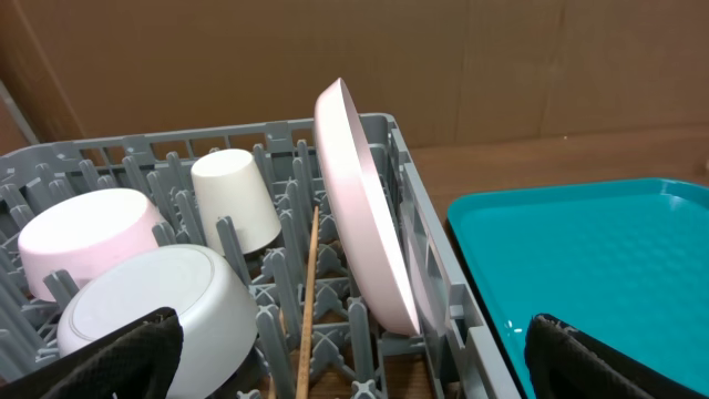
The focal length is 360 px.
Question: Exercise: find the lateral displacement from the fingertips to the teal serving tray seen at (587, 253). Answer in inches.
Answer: right 9.0 inches

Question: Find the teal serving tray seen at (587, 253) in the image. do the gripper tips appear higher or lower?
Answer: lower

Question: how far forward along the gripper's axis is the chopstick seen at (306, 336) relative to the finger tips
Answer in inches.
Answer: around 4.6 inches

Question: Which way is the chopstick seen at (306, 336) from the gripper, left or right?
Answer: left

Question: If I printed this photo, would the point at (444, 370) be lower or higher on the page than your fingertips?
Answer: lower

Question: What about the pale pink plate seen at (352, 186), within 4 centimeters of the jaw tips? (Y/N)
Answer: N

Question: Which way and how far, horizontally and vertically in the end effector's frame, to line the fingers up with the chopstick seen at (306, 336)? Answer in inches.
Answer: left 1.4 inches, down 5.0 inches

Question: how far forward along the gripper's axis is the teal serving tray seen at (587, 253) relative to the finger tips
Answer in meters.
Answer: around 0.224 meters

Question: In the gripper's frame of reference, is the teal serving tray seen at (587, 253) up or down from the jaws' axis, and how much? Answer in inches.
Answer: down 5.1 inches

